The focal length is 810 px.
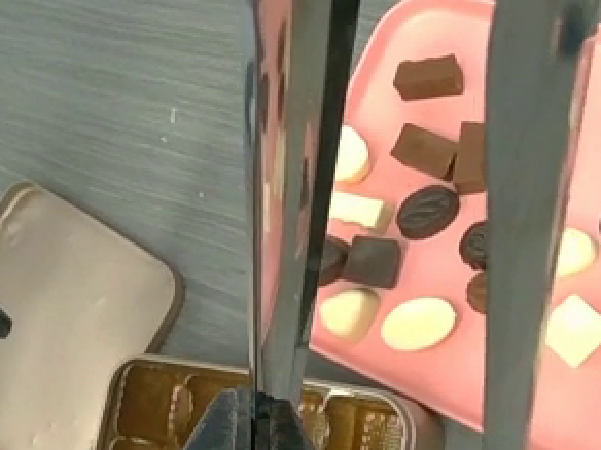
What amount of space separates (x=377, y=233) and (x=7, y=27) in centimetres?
38.8

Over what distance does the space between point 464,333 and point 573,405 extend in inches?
2.61

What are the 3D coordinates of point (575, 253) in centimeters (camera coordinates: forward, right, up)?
(40.9, 13.7, -1.5)

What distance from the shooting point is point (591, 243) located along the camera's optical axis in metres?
0.41

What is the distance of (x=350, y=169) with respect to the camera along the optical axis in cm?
46.9

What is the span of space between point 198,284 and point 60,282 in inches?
4.54

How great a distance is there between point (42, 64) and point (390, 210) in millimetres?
328

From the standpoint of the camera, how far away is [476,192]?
0.45 metres

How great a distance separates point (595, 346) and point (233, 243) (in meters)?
0.23

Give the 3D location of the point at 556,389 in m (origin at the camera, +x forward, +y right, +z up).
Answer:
(0.399, 0.128, -0.082)

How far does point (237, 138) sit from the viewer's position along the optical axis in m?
0.53

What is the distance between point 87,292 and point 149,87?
15.2 cm

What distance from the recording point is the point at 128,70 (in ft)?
1.95

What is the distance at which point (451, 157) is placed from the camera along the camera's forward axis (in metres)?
0.45

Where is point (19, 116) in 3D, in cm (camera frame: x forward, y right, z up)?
(63.3, -21.9, 8.4)

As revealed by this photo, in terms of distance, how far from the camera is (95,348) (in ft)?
1.75

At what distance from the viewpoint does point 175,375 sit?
0.44 m

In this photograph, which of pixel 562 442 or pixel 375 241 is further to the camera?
pixel 375 241

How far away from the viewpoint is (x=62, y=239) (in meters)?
0.57
